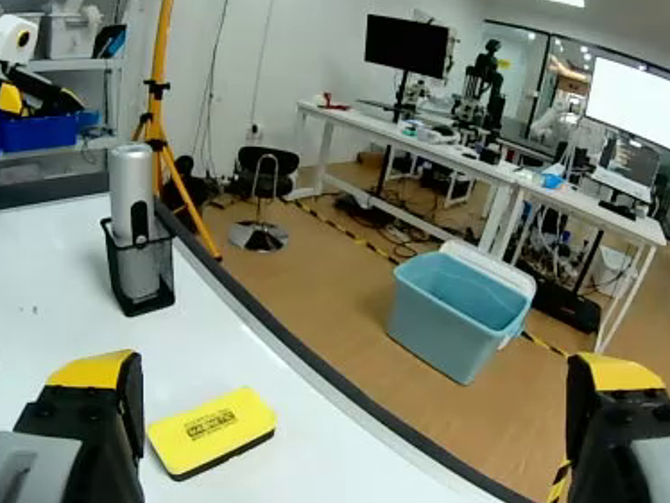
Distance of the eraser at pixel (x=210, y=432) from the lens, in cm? Roughly 27.7 centimeters
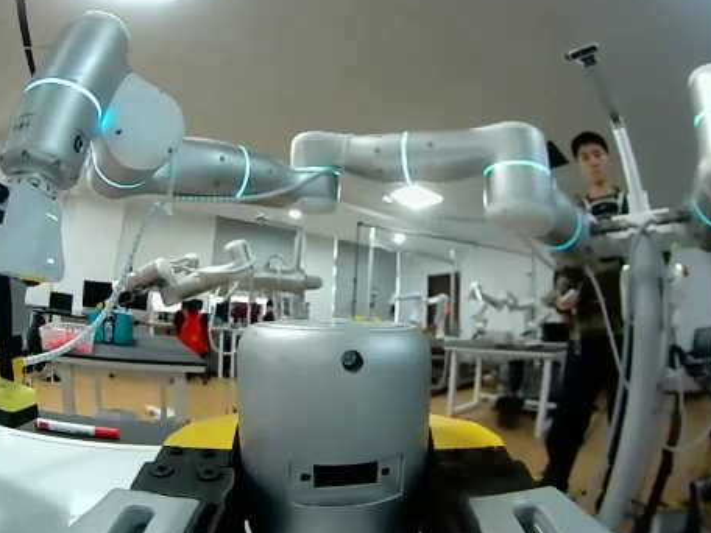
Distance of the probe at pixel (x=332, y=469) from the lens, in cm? Roughly 6.5 centimeters
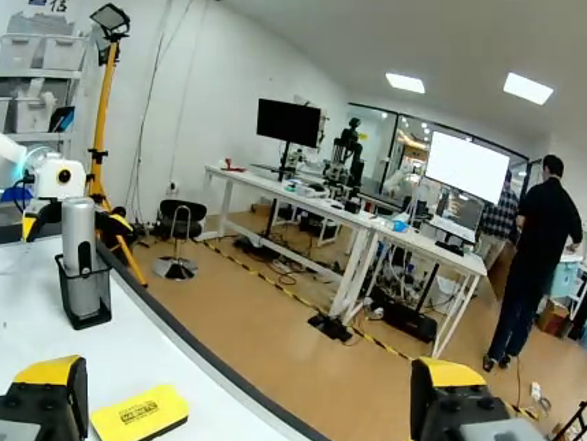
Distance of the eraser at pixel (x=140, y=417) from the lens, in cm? Roughly 21.6 centimeters
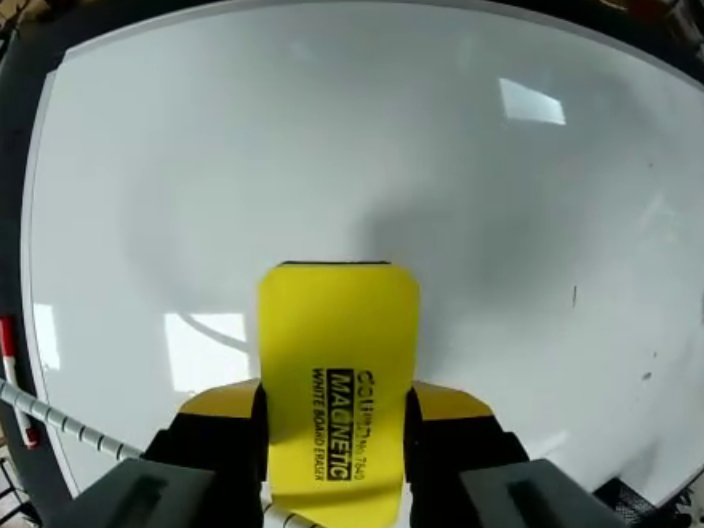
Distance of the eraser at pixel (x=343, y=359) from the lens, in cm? Roughly 9.3 centimeters
